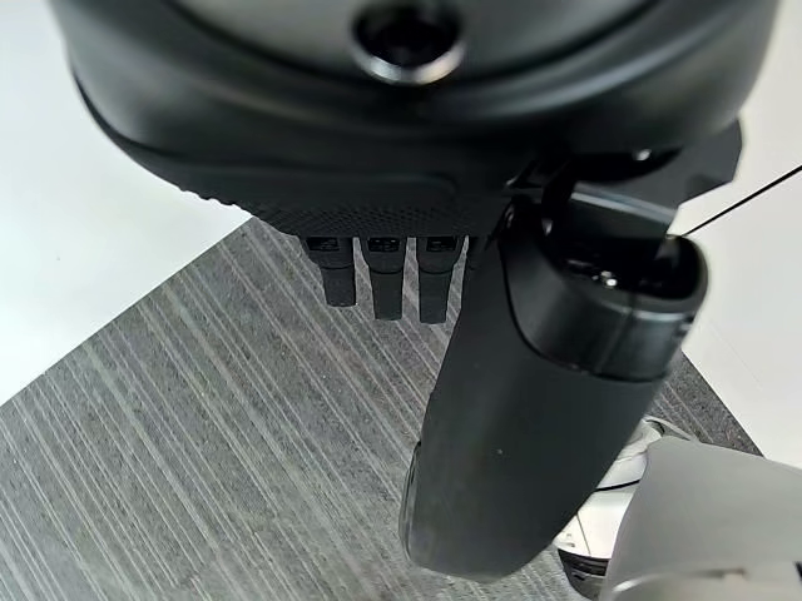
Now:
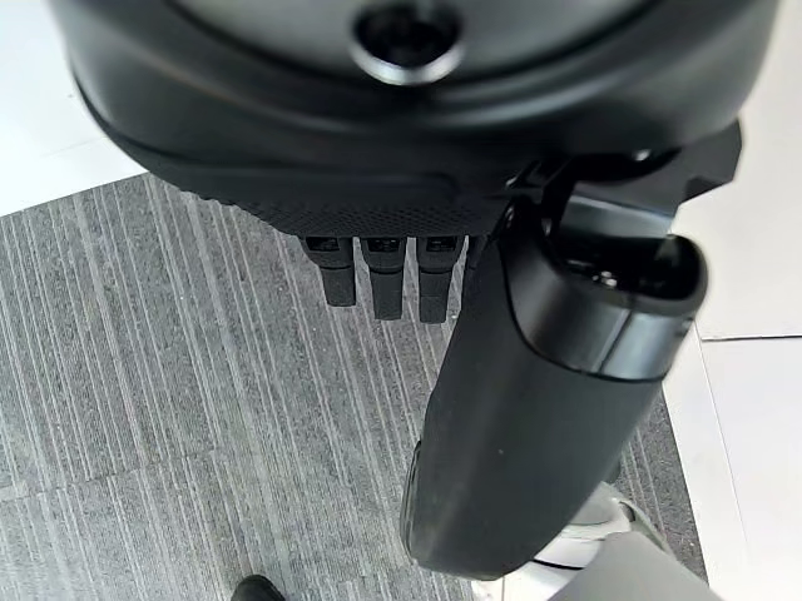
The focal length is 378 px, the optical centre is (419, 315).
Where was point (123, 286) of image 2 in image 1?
[149, 403]
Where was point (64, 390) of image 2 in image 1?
[128, 513]
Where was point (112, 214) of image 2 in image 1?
[120, 346]
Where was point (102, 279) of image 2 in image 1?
[130, 405]
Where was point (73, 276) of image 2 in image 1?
[104, 411]
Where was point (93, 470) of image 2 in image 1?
[177, 577]
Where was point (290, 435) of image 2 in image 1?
[337, 479]
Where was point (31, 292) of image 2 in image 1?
[73, 440]
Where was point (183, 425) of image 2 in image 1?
[241, 506]
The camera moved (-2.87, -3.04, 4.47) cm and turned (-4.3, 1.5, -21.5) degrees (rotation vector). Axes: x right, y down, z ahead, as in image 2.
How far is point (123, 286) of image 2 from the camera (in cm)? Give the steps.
Match in image 1: (149, 403)
Lens distortion: small
Corrected for the turn = (149, 403) rotated by (4.3, -1.5, 21.5) degrees = (127, 268)
Disparity in y = 268 − 286 = -18 px
Pixels from centre = 268 − 315 = -47 px
Depth = (focal length × move down − pixels from centre × move ahead) ÷ disparity = (378 × (-3.04) − (-47) × 4.47) ÷ (-18) = (-1149.12 − (-210.09)) ÷ (-18) = -939.03 ÷ (-18) = 52.2 cm
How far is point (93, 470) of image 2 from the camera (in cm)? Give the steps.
Match in image 1: (177, 577)
Lens distortion: small
Corrected for the turn = (177, 577) rotated by (4.3, -1.5, 21.5) degrees = (99, 438)
Disparity in y = 438 − 470 = -32 px
Pixels from centre = 438 − 315 = 123 px
Depth = (focal length × move down − pixels from centre × move ahead) ÷ disparity = (378 × (-3.04) − 123 × 4.47) ÷ (-32) = (-1149.12 − 549.81) ÷ (-32) = -1698.93 ÷ (-32) = 53.1 cm
